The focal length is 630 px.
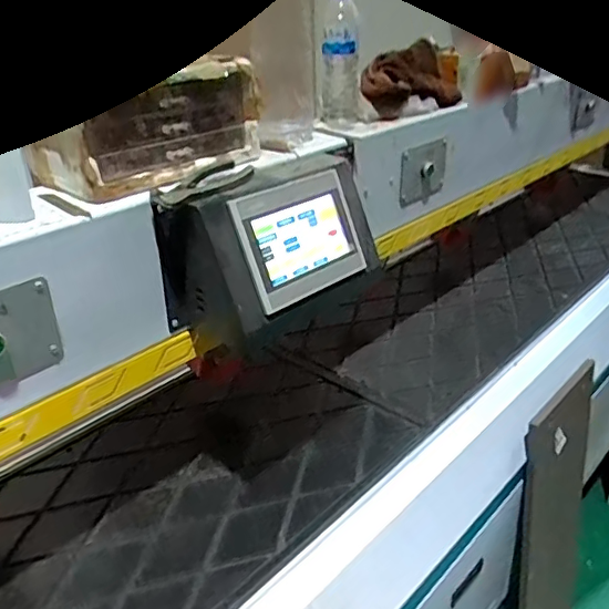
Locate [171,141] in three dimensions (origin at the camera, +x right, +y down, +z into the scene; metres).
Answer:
(-0.169, -0.206, 0.794)

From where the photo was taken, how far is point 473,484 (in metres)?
1.19

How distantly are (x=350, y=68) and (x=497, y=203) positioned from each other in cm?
66.3

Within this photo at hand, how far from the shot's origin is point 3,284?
646 millimetres

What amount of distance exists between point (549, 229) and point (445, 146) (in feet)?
2.49

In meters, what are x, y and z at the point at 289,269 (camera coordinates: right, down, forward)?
(-0.020, -0.046, 0.823)

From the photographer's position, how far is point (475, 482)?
1.19 meters

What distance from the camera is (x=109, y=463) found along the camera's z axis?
103.1 cm

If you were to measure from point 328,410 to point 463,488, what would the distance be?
0.29 metres

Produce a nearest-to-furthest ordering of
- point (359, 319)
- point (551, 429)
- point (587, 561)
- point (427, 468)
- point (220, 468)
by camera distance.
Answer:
point (220, 468)
point (427, 468)
point (551, 429)
point (359, 319)
point (587, 561)

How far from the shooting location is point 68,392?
0.76 m

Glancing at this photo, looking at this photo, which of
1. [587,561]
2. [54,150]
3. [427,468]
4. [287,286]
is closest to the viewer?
[54,150]

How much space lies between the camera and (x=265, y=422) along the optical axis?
1146 mm

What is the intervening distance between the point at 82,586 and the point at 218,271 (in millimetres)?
453

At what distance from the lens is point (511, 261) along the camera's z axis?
1.61 meters

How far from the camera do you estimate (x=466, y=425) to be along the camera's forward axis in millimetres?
1198

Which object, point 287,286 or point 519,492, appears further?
point 519,492

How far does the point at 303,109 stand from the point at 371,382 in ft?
1.71

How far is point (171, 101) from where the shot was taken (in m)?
0.76

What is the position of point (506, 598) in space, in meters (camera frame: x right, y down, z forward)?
(0.475, 0.691, 1.477)

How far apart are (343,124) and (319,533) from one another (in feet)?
2.13

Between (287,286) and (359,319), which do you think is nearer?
(287,286)

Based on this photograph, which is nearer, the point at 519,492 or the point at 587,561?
the point at 519,492
